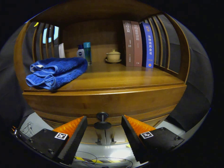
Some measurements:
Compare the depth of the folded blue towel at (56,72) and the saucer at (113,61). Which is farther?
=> saucer
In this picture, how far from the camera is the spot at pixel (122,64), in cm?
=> 36.4
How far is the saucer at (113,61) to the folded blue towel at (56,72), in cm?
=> 27.7
